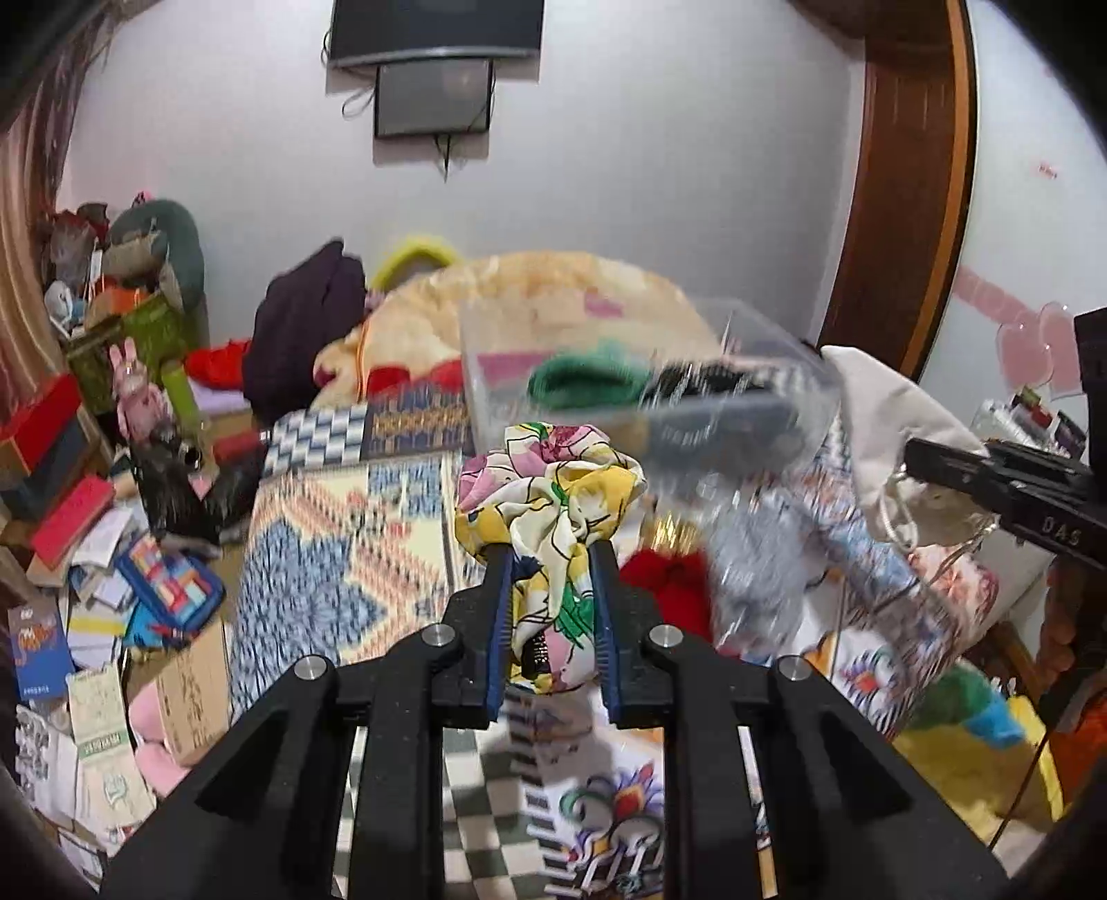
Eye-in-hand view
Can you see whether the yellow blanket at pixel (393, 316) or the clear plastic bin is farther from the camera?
yellow blanket
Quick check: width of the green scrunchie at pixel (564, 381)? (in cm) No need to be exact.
3
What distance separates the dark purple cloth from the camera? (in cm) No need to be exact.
72
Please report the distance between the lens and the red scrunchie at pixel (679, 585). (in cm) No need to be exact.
20
